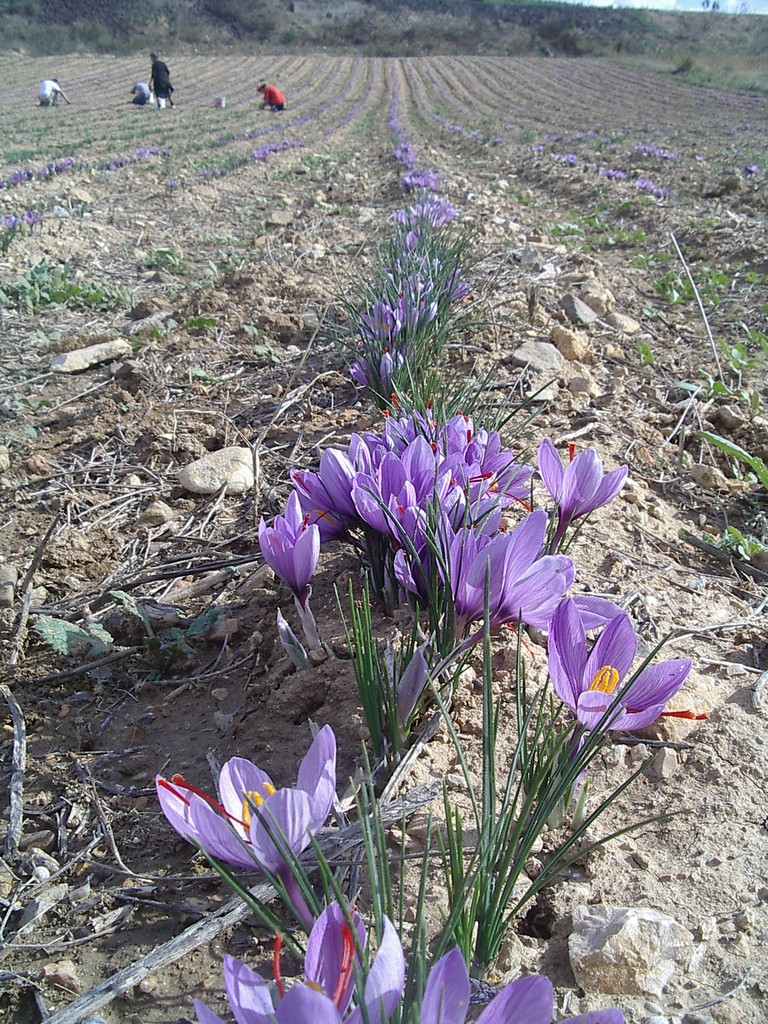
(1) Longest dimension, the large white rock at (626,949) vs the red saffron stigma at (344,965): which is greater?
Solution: The large white rock
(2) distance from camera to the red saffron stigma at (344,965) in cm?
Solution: 26.9 centimetres
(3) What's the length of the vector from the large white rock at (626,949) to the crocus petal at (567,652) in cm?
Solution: 10.9 centimetres
